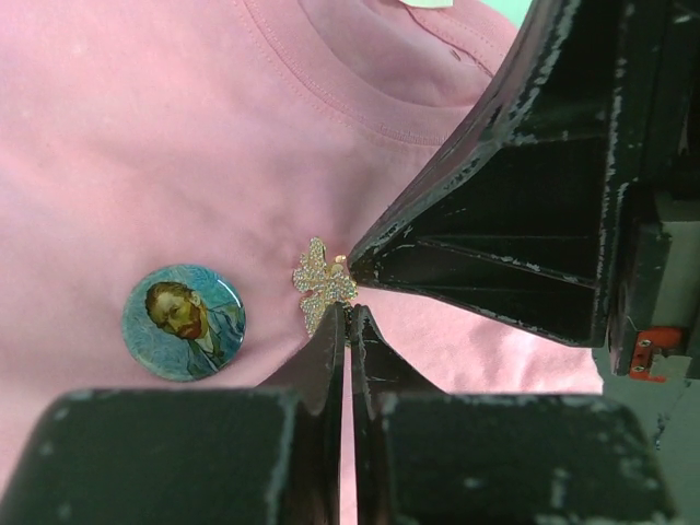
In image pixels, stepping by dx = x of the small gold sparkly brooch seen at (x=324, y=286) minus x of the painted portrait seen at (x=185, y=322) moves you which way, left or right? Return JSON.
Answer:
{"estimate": "right"}
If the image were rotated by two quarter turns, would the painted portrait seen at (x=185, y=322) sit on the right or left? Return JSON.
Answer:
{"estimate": "right"}
